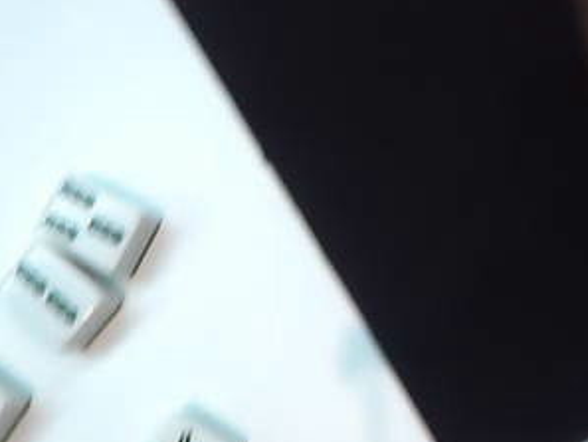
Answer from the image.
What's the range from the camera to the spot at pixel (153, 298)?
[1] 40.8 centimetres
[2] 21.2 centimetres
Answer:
1
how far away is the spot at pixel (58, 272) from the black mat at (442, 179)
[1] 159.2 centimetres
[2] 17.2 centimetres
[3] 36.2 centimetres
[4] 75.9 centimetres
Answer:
2
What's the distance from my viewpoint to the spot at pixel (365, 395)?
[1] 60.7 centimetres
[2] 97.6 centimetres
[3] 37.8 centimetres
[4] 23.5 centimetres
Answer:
3
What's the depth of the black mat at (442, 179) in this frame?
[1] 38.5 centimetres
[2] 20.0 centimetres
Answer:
1
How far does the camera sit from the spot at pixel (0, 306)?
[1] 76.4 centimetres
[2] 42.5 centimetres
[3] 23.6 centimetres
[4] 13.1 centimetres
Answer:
2
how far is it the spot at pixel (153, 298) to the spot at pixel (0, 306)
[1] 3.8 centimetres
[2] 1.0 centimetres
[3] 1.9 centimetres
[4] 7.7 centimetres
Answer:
4
